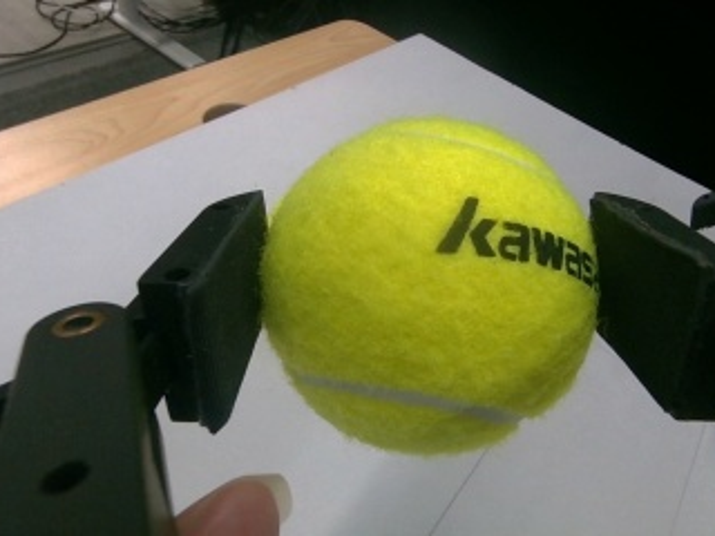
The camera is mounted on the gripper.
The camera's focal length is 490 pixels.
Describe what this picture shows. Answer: A yellow-green tennis ball is held between two black gripper jaws above a white surface, with a fingertip visible near the bottom.
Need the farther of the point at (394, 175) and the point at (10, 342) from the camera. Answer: point at (10, 342)
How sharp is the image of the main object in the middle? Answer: Fairly sharp, slightly grainy
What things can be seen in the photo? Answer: A tennis ball, a black gripper, a fingertip, a white surface, a light wooden edge and some cables are in view.
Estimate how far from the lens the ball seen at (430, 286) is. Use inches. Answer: 2.5
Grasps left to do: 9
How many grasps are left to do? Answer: There are 9 grasps left to do.
